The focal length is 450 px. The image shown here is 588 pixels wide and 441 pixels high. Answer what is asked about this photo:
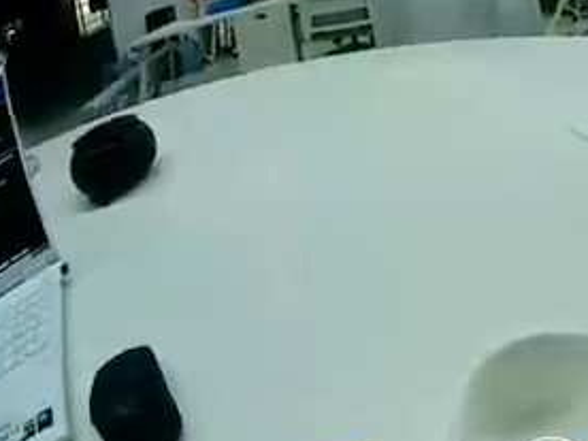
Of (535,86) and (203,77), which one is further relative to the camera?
(203,77)

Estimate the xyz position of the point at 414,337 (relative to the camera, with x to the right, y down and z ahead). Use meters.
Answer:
(0.077, 0.077, 0.282)

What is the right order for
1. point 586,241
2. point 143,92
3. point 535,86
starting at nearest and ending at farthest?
point 586,241 < point 535,86 < point 143,92

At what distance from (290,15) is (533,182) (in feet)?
9.188

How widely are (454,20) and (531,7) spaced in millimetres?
217

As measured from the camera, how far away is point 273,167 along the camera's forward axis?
21.49 inches

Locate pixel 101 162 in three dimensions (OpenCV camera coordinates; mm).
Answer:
(-271, -79, 575)

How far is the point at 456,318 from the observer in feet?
0.933

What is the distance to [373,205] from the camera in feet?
1.393

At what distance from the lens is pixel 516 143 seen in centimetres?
47.4

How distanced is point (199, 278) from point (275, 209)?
0.361ft

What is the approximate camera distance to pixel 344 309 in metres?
0.320

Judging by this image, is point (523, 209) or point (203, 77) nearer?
point (523, 209)

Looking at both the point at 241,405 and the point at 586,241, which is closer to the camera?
the point at 241,405

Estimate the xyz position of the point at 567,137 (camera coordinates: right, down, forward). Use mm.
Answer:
(322, -108, 464)

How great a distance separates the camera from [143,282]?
1.362 ft

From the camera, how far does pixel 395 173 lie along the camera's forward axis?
1.533 ft

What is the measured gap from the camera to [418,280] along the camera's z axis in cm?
32.5

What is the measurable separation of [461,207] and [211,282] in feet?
0.766

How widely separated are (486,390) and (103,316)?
34.1 centimetres

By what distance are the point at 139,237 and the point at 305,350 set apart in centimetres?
27.3

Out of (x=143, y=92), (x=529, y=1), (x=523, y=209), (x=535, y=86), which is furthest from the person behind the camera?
(x=143, y=92)

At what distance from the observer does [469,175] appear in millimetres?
434
